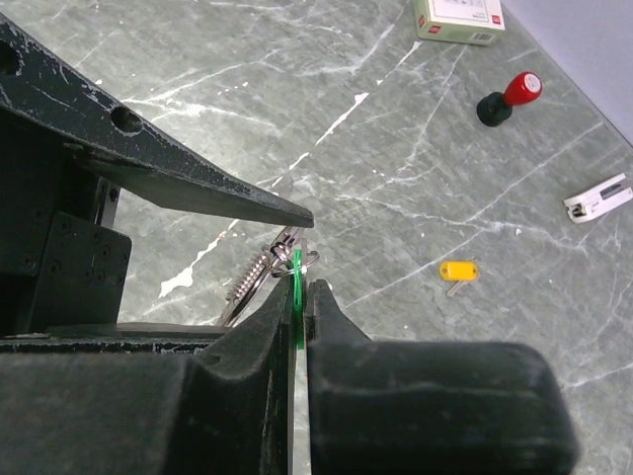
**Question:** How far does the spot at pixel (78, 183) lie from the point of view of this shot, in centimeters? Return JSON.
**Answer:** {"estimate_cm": 15.6}

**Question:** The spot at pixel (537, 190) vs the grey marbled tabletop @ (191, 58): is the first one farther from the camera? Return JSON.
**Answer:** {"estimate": true}

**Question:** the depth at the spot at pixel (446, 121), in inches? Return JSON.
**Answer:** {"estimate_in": 19.8}

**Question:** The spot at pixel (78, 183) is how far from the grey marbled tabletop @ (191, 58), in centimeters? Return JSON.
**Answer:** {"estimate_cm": 31.9}

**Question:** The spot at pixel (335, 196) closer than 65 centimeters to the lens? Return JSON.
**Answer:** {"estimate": true}

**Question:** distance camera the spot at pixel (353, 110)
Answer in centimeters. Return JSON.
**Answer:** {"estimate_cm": 46.8}

